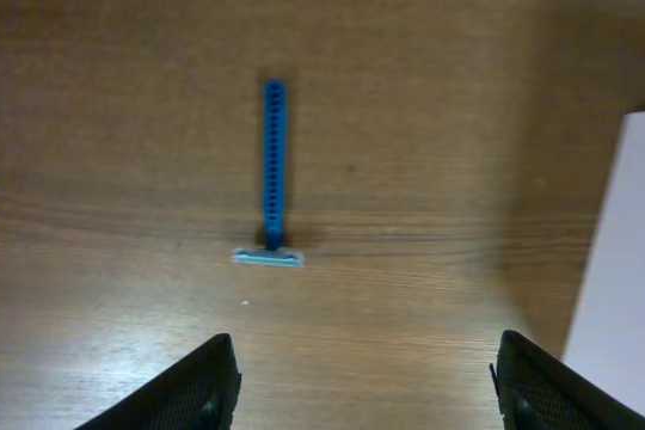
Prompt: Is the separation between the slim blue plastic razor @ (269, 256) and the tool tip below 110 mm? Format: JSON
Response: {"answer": false}

